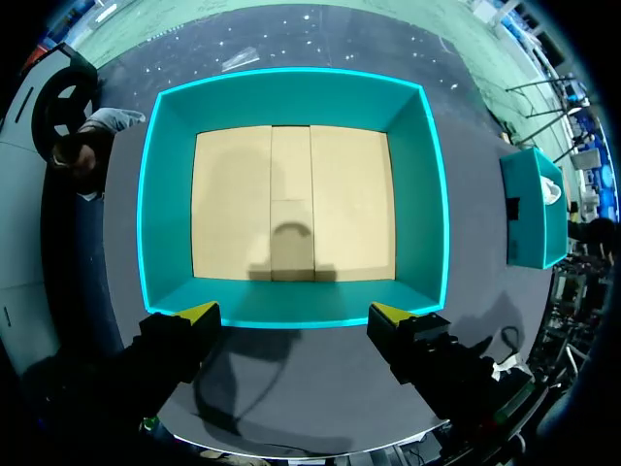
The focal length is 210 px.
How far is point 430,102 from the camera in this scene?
1.099ft

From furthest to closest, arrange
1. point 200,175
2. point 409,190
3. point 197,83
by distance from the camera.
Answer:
point 200,175 → point 409,190 → point 197,83

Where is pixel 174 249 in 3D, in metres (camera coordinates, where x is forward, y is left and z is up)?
(0.266, 0.195, -0.025)

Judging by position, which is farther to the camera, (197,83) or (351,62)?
(351,62)

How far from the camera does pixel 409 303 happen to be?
218 millimetres

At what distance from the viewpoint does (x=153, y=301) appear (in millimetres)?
198

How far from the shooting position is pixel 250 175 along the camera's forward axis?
321 millimetres

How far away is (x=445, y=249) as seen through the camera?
0.199 meters

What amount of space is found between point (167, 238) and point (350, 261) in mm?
287

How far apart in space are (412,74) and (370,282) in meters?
0.488

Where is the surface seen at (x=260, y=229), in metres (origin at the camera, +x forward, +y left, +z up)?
(0.323, 0.069, 0.004)

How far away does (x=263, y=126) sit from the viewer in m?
0.320

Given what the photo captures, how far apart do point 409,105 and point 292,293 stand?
12.76 inches

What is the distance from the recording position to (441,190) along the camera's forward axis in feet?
0.656

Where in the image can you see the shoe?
(550,190)

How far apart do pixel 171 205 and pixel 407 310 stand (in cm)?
34.4

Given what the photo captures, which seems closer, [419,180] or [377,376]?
[419,180]

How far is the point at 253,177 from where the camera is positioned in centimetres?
32.2
